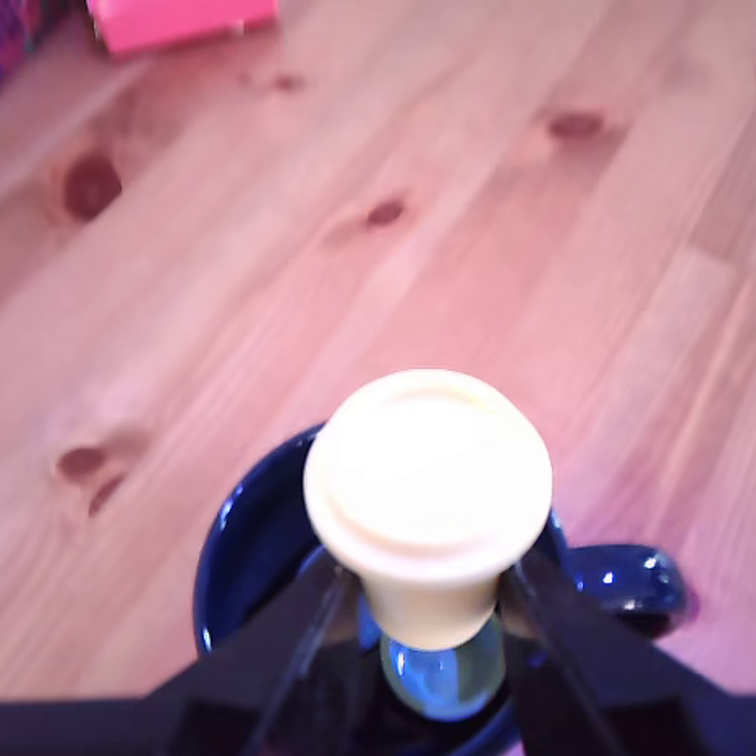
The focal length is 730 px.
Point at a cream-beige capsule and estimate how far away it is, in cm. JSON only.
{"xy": [428, 486], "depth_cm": 10.3}
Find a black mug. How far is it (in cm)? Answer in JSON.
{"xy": [238, 560], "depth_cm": 17.1}
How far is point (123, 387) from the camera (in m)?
0.287
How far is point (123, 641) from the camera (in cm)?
24.2
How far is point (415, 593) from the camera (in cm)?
10.3
